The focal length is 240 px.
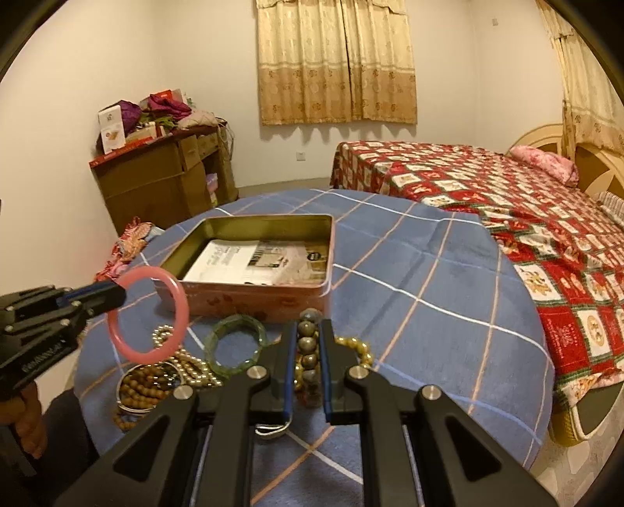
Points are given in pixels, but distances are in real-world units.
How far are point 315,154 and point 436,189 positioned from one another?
1.86 metres

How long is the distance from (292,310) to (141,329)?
0.586 ft

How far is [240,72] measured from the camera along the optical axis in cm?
155.7

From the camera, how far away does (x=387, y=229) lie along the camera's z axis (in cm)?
36.0

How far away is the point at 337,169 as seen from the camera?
4.677 feet

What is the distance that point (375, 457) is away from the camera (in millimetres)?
42

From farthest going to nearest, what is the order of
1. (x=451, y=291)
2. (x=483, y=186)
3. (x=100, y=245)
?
(x=100, y=245)
(x=483, y=186)
(x=451, y=291)

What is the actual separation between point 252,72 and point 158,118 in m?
1.04

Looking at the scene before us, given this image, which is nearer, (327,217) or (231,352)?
(231,352)

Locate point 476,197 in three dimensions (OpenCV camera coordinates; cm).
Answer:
(40.4, -16.1, 44.0)

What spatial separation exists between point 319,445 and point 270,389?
0.330 ft

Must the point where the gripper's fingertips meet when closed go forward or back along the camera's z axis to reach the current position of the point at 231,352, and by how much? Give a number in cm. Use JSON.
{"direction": "forward", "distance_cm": 7.3}

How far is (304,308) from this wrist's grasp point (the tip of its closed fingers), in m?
0.08

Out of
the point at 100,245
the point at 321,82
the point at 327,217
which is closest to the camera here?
the point at 327,217

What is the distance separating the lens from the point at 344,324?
222mm

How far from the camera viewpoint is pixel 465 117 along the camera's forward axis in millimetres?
1814

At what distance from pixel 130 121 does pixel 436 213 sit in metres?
1.55

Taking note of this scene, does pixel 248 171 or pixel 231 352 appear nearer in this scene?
pixel 231 352

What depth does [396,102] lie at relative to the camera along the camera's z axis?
175.3 centimetres

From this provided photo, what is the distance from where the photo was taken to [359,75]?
1.60 metres

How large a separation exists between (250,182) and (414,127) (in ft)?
5.86

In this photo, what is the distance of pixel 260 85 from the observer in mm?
1624

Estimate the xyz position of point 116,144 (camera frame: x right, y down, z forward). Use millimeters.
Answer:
(-1016, -656, 860)

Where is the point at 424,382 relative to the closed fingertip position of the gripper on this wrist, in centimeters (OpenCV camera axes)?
(9.6, 5.7, 2.9)

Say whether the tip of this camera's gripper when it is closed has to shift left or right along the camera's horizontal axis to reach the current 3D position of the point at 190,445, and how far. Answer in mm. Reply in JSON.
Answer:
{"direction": "left", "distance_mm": 35}

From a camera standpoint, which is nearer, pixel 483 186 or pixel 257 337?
pixel 257 337

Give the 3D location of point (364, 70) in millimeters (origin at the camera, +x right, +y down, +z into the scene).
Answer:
(527, -1732, 1545)
